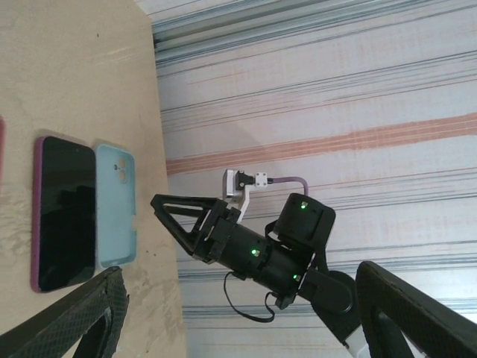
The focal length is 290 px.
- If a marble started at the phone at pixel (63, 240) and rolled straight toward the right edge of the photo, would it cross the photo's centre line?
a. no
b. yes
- b.
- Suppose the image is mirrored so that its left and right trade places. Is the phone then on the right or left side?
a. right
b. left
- a.
